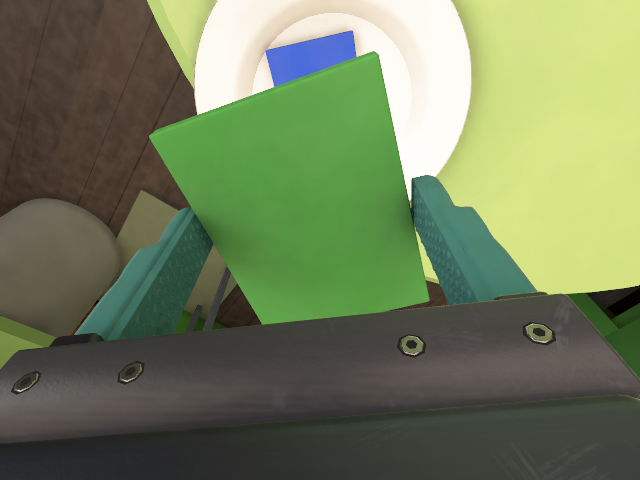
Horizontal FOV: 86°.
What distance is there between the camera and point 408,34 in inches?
12.74

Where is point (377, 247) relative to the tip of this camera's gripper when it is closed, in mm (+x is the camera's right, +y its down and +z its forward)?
(31, 16, 1)

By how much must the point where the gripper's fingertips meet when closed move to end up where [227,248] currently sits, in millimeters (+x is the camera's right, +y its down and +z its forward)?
(-35, 16, 1)

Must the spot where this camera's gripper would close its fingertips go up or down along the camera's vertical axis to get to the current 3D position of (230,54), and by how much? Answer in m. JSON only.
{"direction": "up", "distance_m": 0.165}

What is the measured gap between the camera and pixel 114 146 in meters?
1.178

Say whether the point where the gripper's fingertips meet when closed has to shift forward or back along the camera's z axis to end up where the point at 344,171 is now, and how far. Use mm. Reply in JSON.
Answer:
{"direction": "back", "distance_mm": 19}

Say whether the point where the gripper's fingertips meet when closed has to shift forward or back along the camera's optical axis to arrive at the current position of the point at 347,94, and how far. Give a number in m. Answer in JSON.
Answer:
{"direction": "back", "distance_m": 0.034}

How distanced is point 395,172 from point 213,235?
0.081 m

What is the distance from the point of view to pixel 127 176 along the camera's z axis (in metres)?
1.239

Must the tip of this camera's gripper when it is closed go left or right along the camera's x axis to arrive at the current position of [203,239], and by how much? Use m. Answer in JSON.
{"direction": "left", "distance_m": 0.044}

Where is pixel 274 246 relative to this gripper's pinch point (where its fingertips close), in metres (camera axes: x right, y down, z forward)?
(-0.014, 0.015, 0.001)

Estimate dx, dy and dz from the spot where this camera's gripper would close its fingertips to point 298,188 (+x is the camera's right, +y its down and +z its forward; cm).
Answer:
(-0.3, -0.8, -1.5)

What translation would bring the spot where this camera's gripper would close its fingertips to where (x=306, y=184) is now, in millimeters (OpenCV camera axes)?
(0, -10, -16)

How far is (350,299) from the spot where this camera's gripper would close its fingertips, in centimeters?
5.0

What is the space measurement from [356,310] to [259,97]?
10.9 centimetres

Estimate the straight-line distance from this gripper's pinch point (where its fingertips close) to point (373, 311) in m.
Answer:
0.063

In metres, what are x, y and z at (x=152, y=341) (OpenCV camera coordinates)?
(-0.033, 0.020, 0.069)

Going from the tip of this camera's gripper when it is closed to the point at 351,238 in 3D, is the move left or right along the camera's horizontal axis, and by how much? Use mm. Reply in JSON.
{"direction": "right", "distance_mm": 20}

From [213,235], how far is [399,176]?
0.268ft

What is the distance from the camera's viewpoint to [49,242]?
1133mm
